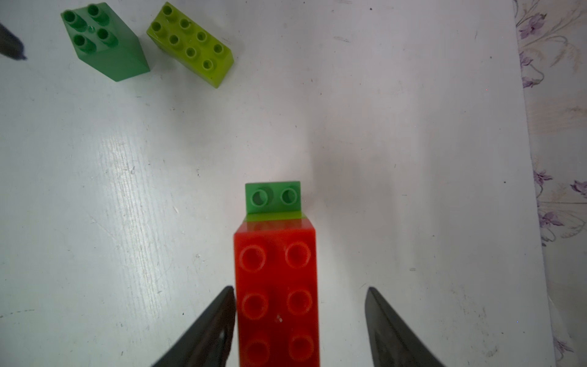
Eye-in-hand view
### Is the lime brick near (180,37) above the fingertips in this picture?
Yes.

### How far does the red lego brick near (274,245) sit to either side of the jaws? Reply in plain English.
Should be 0.9 centimetres left.

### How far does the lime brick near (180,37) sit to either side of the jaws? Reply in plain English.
Should be 10.3 centimetres left.

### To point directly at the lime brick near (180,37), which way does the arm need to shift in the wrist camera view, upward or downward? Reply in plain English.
Up, in the image.

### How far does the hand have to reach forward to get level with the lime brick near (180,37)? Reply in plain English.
About 15.0 centimetres.

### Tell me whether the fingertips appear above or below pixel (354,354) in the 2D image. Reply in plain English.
In the 2D image, the fingertips are above pixel (354,354).

